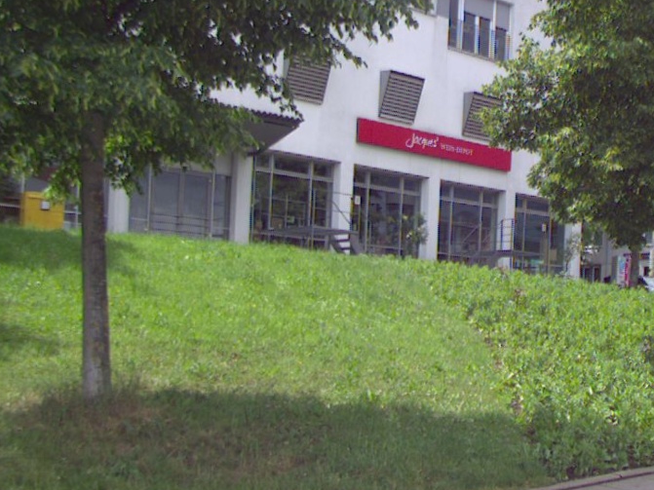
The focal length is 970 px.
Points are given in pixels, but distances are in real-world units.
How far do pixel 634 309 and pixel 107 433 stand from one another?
11.4 meters

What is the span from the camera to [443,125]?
111 feet

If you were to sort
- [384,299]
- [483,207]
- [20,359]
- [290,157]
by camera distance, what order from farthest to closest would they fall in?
[483,207]
[290,157]
[384,299]
[20,359]

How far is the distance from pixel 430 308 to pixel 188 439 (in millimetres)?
8874

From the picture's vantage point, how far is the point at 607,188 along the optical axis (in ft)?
41.9

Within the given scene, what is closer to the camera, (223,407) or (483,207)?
(223,407)

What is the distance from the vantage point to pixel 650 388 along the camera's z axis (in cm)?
988

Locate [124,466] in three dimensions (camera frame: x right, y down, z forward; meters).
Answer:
(-1.26, 1.34, 6.14)

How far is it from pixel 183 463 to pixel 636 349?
7.81 m

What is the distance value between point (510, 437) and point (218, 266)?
29.8 feet

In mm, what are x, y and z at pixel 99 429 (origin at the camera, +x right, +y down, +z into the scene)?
(-1576, 1241, 6843)

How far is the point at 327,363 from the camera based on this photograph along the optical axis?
34.3 feet

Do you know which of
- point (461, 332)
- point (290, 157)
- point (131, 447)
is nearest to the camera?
point (131, 447)

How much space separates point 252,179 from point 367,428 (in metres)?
22.5

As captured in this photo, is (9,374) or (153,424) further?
(9,374)

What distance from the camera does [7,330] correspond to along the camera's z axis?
10.6 metres

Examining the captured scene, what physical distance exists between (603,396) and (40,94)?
548cm

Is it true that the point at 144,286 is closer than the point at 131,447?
No

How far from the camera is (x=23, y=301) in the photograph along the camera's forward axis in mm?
11960

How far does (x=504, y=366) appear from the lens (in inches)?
421

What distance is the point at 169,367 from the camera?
9.59 m

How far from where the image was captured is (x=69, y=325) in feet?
37.0

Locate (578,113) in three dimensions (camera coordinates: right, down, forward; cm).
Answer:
(316, -158, 1205)
